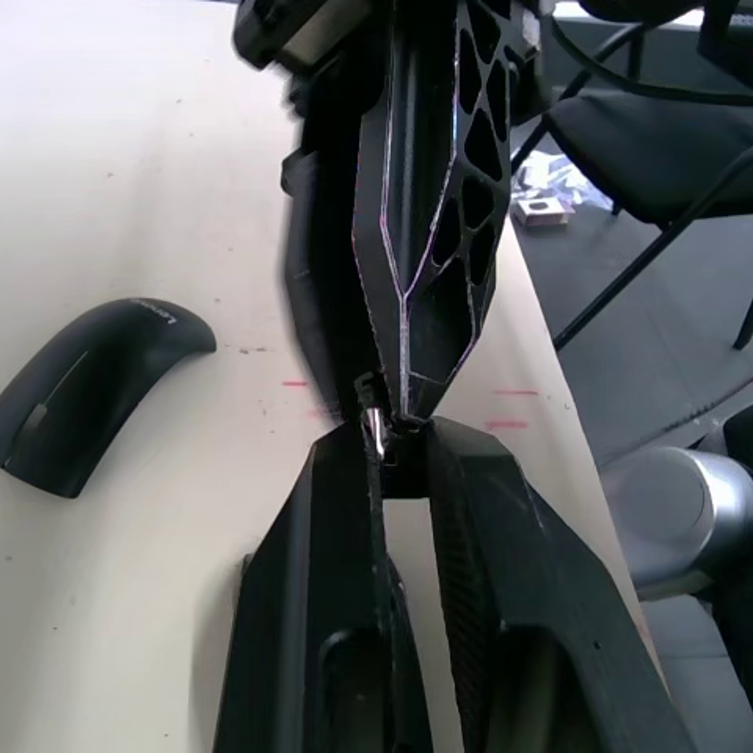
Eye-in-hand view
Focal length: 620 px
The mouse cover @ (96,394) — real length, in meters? around 0.099 meters
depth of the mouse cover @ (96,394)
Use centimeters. around 24.8 centimeters
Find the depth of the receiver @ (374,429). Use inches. around 3.7 inches
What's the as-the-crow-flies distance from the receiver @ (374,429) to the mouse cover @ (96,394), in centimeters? around 18.6 centimeters
